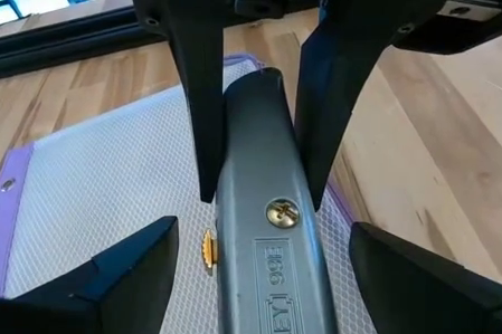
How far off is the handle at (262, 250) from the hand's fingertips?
About 0.6 cm.
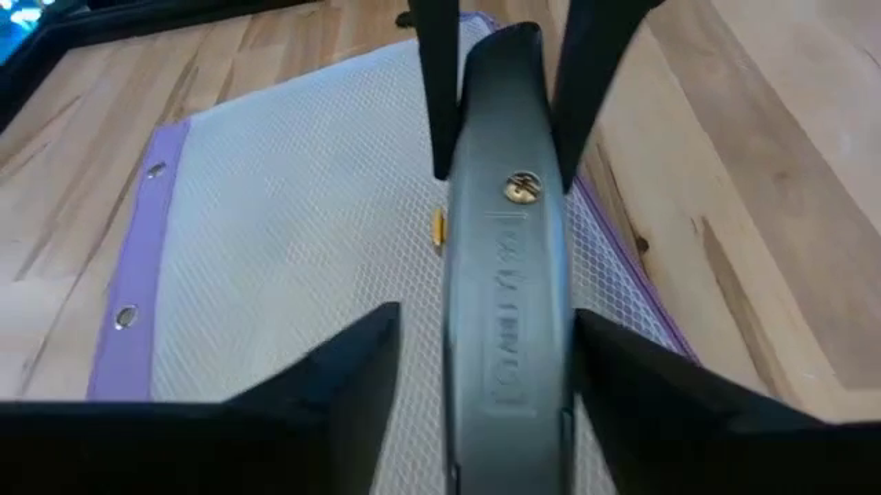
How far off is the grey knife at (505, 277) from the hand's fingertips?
About 2.0 cm.
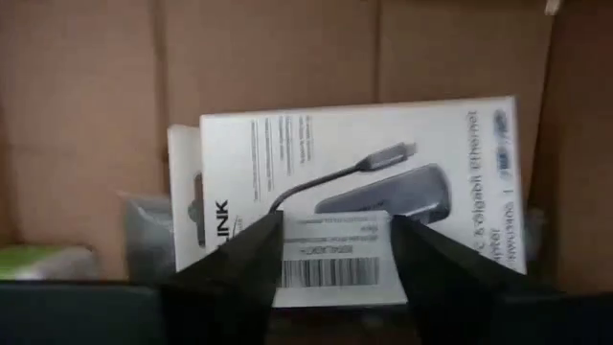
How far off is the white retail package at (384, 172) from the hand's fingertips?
About 2.7 cm.
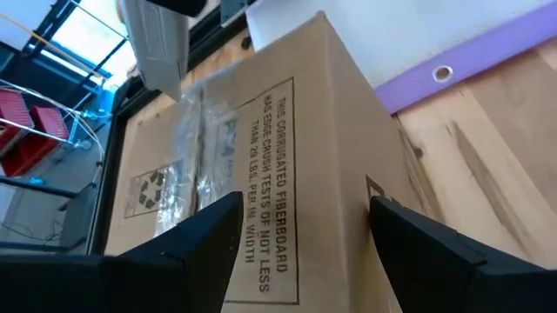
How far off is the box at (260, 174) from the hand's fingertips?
About 2.4 cm.
